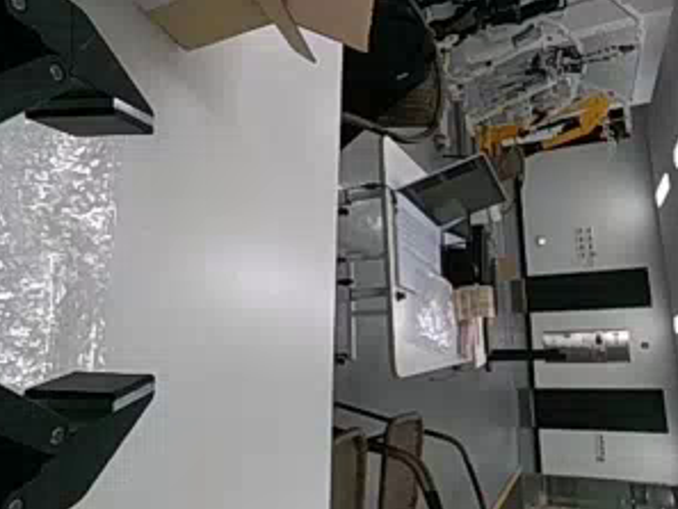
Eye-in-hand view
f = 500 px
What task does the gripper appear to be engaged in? The gripper appears to be positioned to grasp or handle a shiny, clear plastic item on a white table.
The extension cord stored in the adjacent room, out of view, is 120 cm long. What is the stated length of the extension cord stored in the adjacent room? The extension cord is stated to be 120 cm long.
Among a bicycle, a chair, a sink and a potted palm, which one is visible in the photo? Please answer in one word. Chair
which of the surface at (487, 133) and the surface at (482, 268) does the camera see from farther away The surface at (487, 133).
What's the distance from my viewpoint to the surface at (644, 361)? Roughly 7.39 meters.
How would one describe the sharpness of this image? The image is somewhat soft and grainy, with limited fine detail in the background.
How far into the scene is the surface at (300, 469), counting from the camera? Roughly 0.54 meters.
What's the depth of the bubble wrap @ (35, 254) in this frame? Roughly 0.31 meters.
